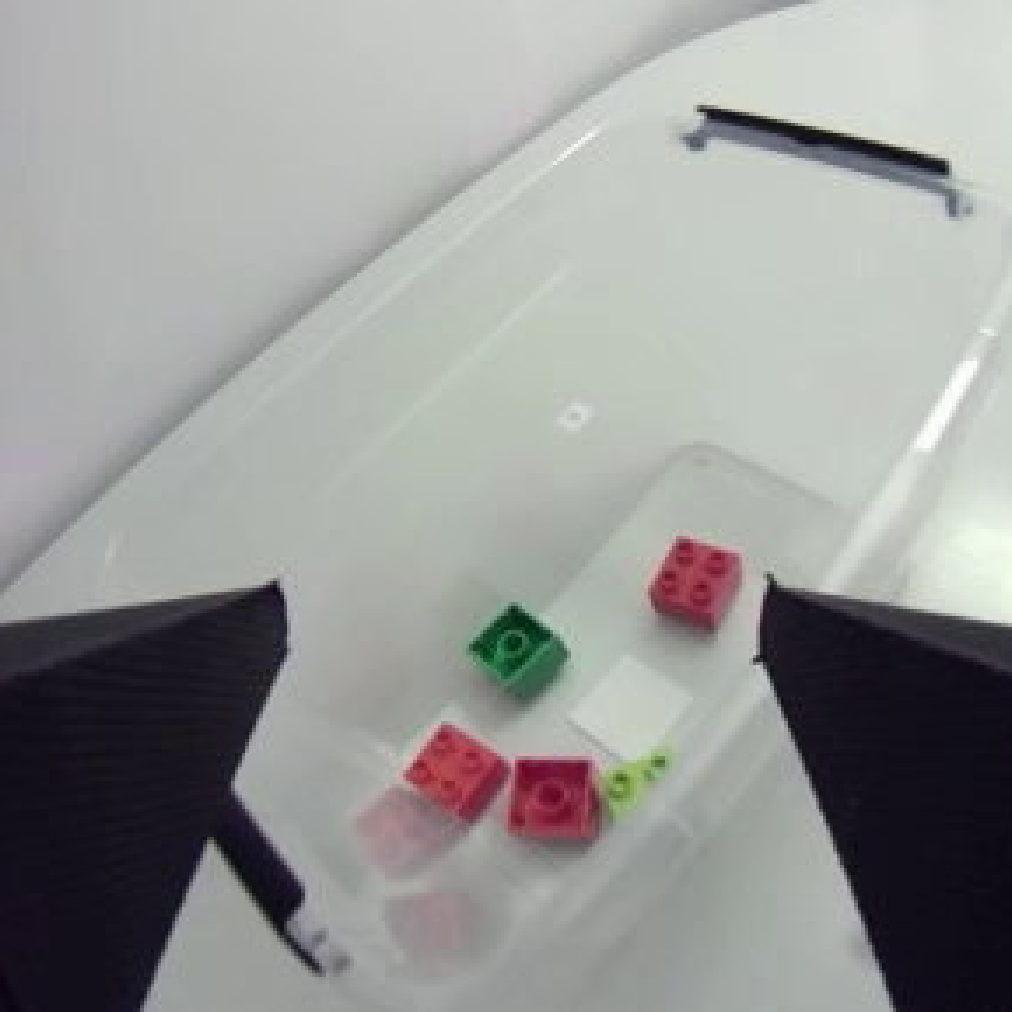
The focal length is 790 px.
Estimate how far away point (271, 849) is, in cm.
14.2
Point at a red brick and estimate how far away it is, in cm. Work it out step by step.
Location: (702, 576)
Edges: (680, 625), (707, 542)
Size in pixels = sqrt((707 - 680)^2 + (625 - 542)^2) = 87 px
Actual size: about 3.9 cm
Depth = focal length * actual size / size in pixels = 790 * 3.9 / 87 = 35.4 cm
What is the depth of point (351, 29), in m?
0.561
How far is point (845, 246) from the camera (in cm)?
27.9
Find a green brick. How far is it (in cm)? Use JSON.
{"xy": [520, 653], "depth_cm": 33.3}
